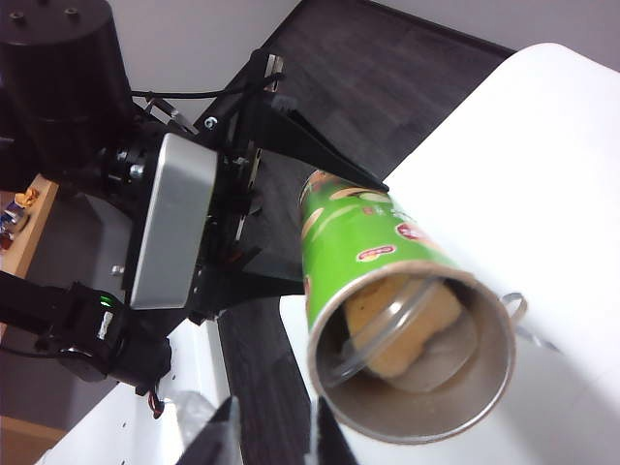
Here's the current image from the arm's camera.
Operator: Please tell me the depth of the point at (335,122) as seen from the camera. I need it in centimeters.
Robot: 224.2 centimeters
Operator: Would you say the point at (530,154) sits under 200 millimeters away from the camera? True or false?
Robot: false
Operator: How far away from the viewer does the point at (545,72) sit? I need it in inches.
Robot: 20.5 inches
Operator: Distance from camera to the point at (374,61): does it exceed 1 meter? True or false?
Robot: true
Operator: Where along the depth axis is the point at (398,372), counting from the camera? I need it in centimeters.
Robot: 17.8 centimeters
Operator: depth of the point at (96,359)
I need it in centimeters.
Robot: 48.6 centimeters
